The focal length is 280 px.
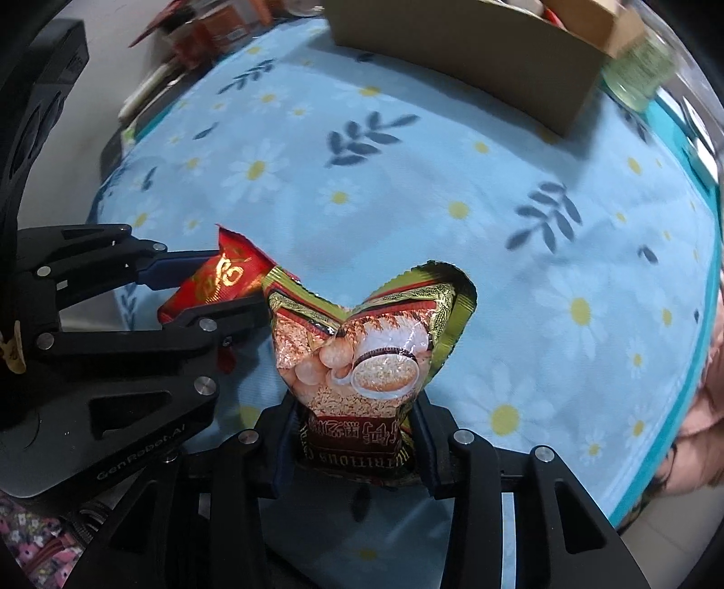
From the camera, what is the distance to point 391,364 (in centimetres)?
7.3

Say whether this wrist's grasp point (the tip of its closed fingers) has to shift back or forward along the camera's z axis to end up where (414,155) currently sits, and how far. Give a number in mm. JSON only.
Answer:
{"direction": "forward", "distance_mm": 20}

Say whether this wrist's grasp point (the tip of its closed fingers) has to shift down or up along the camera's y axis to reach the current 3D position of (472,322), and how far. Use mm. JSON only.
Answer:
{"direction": "up", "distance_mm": 29}

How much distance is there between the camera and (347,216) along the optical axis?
0.497 ft

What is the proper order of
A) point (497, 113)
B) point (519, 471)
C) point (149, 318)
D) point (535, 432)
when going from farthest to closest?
point (149, 318) → point (497, 113) → point (535, 432) → point (519, 471)

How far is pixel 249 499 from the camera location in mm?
53

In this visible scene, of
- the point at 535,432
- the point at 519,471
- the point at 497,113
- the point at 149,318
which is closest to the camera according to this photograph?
the point at 519,471

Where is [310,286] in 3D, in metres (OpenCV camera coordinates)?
(-0.024, -0.012, 0.149)

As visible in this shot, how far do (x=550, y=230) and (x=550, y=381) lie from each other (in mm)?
84

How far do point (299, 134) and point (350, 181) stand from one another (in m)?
0.062

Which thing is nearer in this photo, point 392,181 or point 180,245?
point 392,181

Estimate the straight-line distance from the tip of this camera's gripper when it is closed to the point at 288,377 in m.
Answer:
0.055

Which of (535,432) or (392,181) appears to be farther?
(392,181)

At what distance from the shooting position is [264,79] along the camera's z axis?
0.611ft

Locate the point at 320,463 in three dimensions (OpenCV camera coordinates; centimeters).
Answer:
(-1.2, 5.2, 8.2)

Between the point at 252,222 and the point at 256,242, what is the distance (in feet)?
0.051

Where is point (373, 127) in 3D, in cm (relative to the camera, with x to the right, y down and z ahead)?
(1.2, -12.1, 15.7)

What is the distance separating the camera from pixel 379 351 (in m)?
0.074

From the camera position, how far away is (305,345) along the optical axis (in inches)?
3.31

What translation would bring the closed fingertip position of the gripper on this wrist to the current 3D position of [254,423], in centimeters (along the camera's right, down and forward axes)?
(-5.8, 2.8, 0.9)

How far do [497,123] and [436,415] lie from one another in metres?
0.187

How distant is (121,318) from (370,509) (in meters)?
0.237

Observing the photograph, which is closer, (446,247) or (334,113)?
(446,247)

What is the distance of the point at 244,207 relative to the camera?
166 mm

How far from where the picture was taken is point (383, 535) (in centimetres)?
11.3

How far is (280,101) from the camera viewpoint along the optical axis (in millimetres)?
177

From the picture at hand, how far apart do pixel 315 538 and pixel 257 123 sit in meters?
0.292
